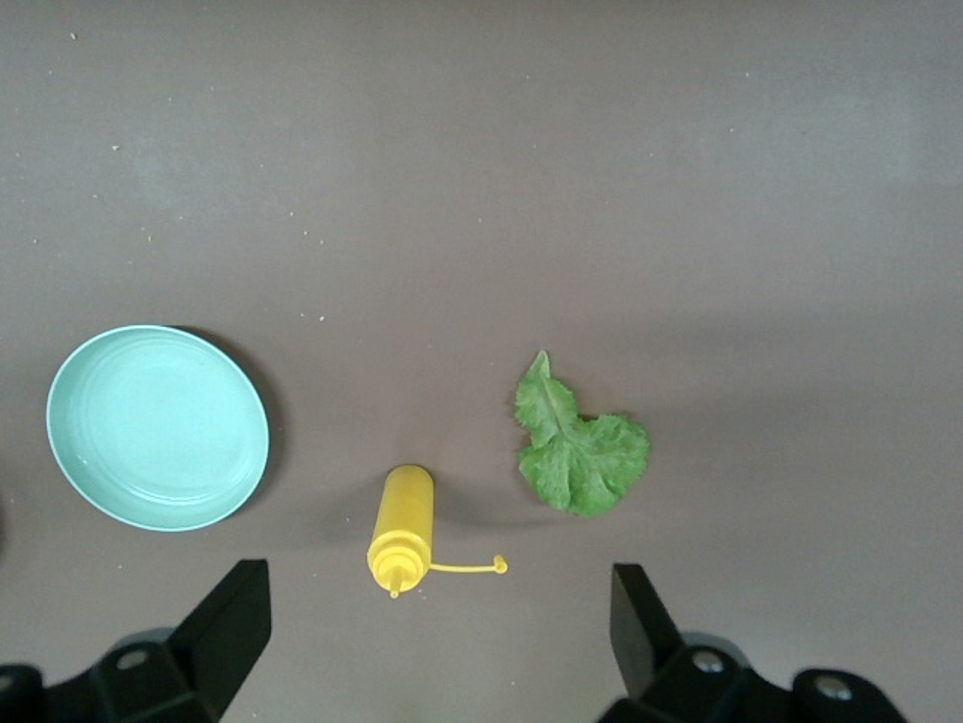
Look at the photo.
(1) What's the approach distance from the fingertips to the green lettuce leaf @ (580, 463)? Measure in inches.
Solution: 15.3 inches
(2) I want to know how far the yellow squeeze bottle @ (399, 553) is from the camera. Measure in inches.
Solution: 16.9 inches
(3) Is the green lettuce leaf @ (580, 463) positioned to the left or right of the gripper in this frame?
Solution: right
